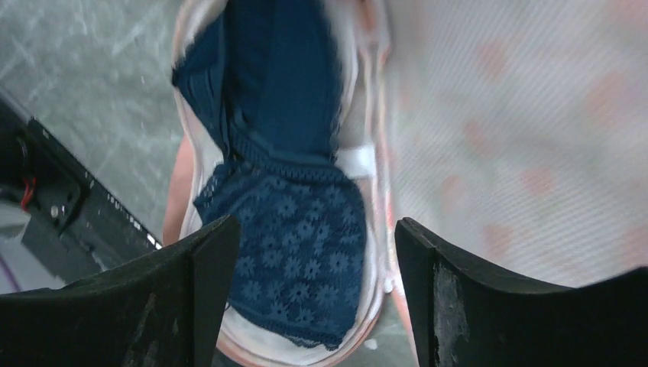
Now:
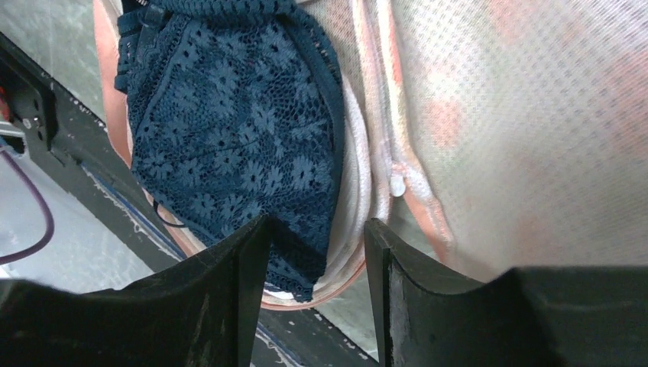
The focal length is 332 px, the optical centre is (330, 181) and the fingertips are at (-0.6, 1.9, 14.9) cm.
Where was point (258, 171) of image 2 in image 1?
[297, 264]
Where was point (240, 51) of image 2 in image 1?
[306, 194]
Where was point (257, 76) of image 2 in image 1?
[312, 208]
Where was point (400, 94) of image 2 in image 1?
[392, 232]
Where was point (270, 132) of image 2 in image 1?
[312, 239]
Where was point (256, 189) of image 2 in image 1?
[294, 276]
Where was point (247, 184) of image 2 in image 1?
[288, 273]
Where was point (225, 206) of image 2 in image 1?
[269, 289]
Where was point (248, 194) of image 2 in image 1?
[288, 280]
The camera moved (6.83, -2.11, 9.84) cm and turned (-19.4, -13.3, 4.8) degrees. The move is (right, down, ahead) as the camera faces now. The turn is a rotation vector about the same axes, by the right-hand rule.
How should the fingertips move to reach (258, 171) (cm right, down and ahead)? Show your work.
Same point in image 1: (297, 264)
Lens distortion: small
Corrected for the turn = (297, 264) rotated by (19.4, 13.3, -4.8) degrees = (377, 149)
Shift in x = 377 - 258 = 119 px
Pixels from centre = 377 - 330 = 47 px
Depth = (focal length * move right - pixels from centre * move ahead) / shift = (332 * 6.83 - 47 * 9.84) / 119 = (2267.56 - 462.48) / 119 = 1805.08 / 119 = 15.2 cm
Right of the camera = (x - centre x) * depth / focal length = (258 - 330) * 15.2 / 332 = -3.3 cm
Down from the camera = (y - centre y) * depth / focal length = (171 - 181) * 15.2 / 332 = -0.5 cm
From the fingertips = (right, down, depth) - fingertips = (-3.3, -0.5, 15.2) - (-0.6, 1.9, 14.9) = (-2.7, -2.4, 0.3) cm
Between the fingers? no
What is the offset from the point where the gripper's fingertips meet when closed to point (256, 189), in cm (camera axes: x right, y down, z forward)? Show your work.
Same point in image 1: (294, 276)
Lens distortion: small
Corrected for the turn = (294, 276) rotated by (19.4, 13.3, -4.8) degrees = (375, 160)
Shift in x = 375 - 256 = 119 px
Pixels from centre = 375 - 330 = 45 px
Depth = (focal length * move right - pixels from centre * move ahead) / shift = (332 * 6.83 - 45 * 9.84) / 119 = (2267.56 - 442.8) / 119 = 1824.76 / 119 = 15.3 cm
Right of the camera = (x - centre x) * depth / focal length = (256 - 330) * 15.3 / 332 = -3.4 cm
Down from the camera = (y - centre y) * depth / focal length = (189 - 181) * 15.3 / 332 = 0.4 cm
From the fingertips = (right, down, depth) - fingertips = (-3.4, 0.4, 15.3) - (-0.6, 1.9, 14.9) = (-2.8, -1.5, 0.4) cm
Between the fingers? maybe
